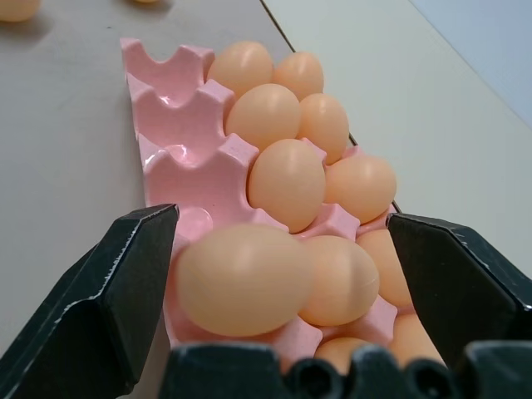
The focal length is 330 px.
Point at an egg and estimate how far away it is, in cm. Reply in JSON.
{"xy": [287, 176], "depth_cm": 15.1}
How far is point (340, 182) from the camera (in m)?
0.175
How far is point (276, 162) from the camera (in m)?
0.154
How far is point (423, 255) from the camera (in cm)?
8.3
